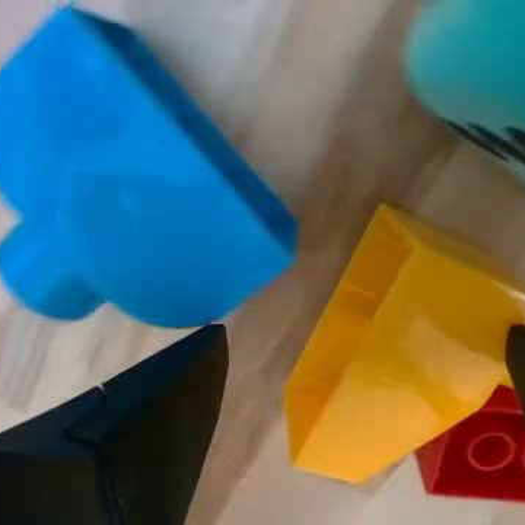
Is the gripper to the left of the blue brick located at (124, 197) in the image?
nope
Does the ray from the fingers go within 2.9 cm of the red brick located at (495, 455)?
nope
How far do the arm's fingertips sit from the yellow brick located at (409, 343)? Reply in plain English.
1 cm away.
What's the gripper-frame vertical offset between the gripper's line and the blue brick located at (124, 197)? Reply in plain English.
About 4 cm up.
